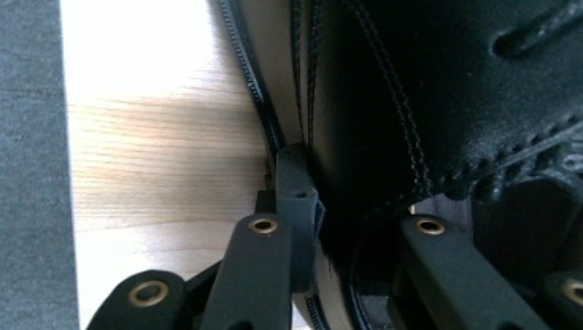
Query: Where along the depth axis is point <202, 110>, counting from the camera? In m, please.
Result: 0.147 m.
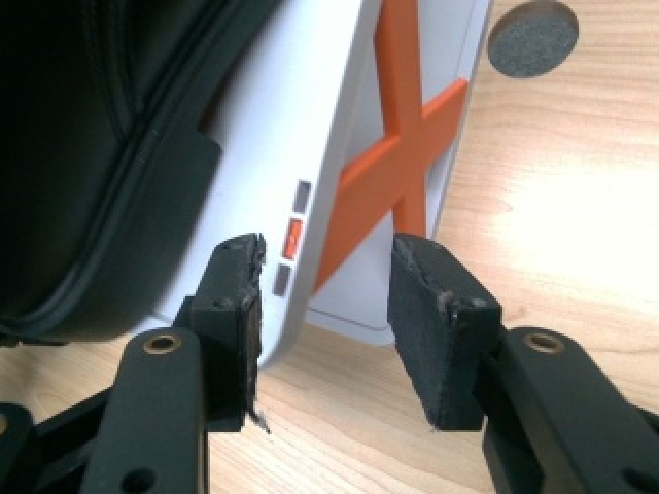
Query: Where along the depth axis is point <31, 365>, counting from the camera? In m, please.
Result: 0.467 m.
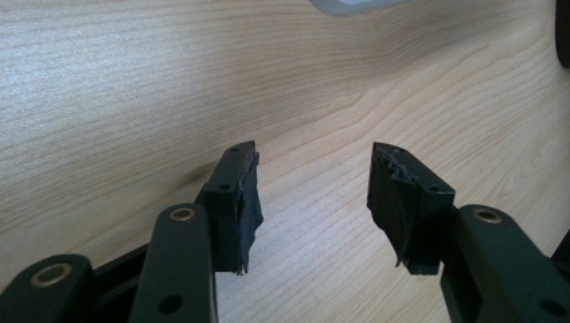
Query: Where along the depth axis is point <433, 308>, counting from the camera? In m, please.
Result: 0.207 m.
